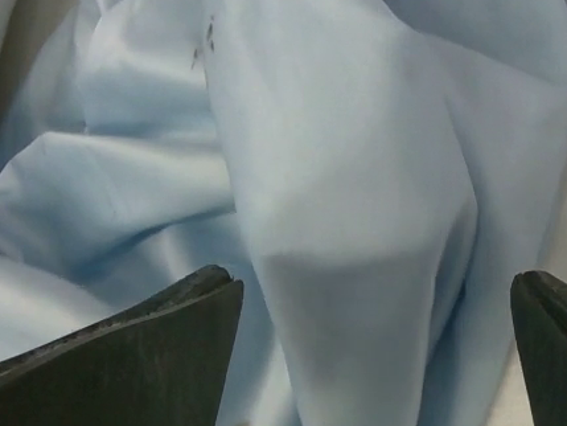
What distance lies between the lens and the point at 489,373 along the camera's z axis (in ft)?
0.617

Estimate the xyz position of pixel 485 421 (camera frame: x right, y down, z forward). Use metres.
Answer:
(0.073, 0.076, 0.199)

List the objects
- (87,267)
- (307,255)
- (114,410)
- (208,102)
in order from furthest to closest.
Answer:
(87,267), (208,102), (307,255), (114,410)

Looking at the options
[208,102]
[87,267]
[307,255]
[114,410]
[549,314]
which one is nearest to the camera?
[114,410]

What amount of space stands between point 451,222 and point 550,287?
0.043 metres

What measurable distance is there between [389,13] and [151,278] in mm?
130

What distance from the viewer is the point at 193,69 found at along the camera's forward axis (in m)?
0.190

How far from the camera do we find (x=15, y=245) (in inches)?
9.72

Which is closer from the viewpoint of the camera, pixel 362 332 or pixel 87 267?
pixel 362 332

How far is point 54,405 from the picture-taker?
74mm

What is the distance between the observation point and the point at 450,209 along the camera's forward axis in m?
0.154

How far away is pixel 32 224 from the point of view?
0.244 metres

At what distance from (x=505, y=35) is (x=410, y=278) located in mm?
87

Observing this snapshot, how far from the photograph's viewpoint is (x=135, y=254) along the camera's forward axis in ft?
0.745

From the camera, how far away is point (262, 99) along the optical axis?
0.161m

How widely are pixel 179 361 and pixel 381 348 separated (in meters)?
0.066

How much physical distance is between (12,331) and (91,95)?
0.084 metres

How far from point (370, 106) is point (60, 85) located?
18.5 cm

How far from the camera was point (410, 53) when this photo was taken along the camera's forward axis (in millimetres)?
146

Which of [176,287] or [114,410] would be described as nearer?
[114,410]

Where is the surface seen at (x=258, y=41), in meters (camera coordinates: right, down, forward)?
(-0.006, -0.048, 0.163)

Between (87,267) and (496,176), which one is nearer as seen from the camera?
(496,176)

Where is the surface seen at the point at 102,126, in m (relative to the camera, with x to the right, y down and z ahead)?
(-0.065, -0.032, 0.224)
